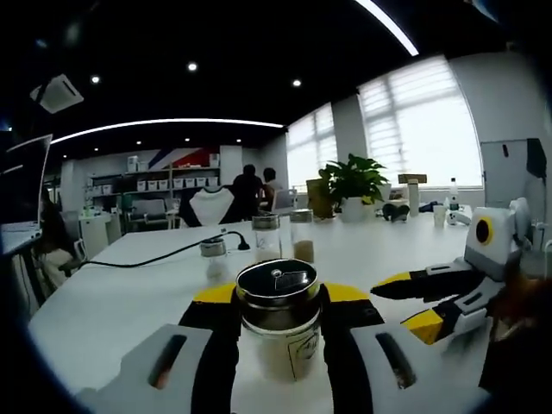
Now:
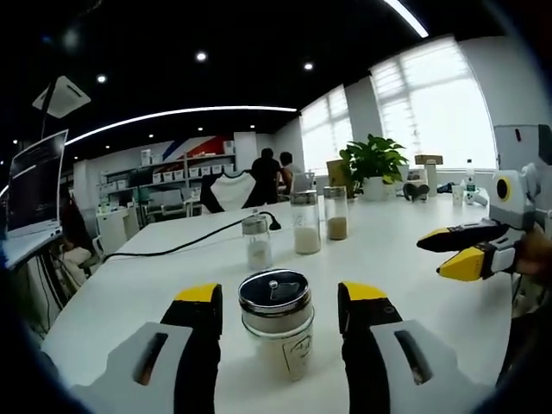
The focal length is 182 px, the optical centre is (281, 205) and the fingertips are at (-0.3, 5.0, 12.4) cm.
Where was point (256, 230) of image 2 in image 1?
[214, 253]
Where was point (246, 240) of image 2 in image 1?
[204, 262]
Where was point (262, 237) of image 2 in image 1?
[219, 260]
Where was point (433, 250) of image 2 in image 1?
[391, 297]
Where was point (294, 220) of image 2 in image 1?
[257, 243]
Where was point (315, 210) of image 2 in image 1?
[276, 235]
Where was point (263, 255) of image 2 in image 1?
[220, 277]
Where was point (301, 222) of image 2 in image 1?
[263, 245]
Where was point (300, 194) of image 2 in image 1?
[261, 219]
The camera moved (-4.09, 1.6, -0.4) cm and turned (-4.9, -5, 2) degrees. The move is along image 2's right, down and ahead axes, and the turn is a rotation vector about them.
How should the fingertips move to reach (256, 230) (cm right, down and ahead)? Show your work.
Same point in image 1: (214, 253)
Lens distortion: too large to triangulate
Estimated depth ≈ 29.4 cm
Right of the camera ≈ -4.2 cm
Down from the camera ≈ 4.2 cm
From the fingertips = (right, down, depth) - fingertips = (-4.2, 4.2, 29.4) - (-0.3, 5.0, 12.4) = (-3.9, -0.8, 17.0) cm
Between the fingers? no
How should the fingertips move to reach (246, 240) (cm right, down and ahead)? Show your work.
Same point in image 1: (204, 262)
Lens distortion: too large to triangulate
Estimated depth ≈ 30.0 cm
Right of the camera ≈ -6.0 cm
Down from the camera ≈ 5.9 cm
From the fingertips = (right, down, depth) - fingertips = (-6.0, 5.9, 30.0) - (-0.3, 5.0, 12.4) = (-5.7, 0.9, 17.6) cm
Between the fingers? no
